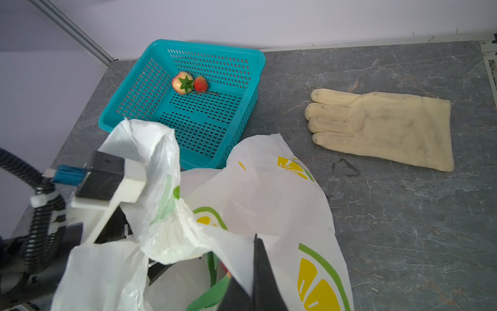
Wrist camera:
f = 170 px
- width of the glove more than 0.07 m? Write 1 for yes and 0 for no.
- 1
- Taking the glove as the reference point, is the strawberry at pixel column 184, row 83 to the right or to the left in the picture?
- left
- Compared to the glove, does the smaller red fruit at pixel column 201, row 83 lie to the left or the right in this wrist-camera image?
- left
